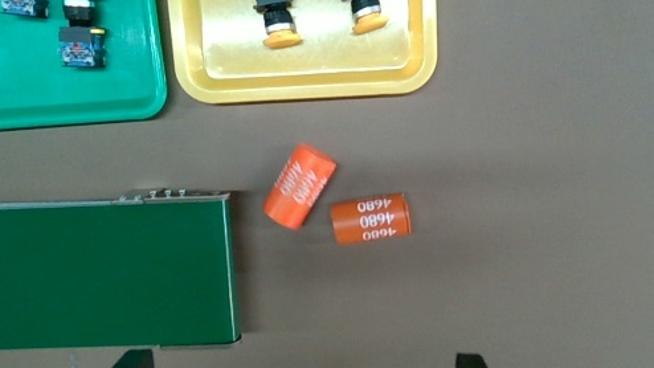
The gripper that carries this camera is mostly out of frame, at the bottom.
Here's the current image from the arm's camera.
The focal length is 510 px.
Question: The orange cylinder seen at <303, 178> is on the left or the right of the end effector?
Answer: Left

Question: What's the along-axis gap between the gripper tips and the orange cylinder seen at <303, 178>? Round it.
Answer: Approx. 0.37m

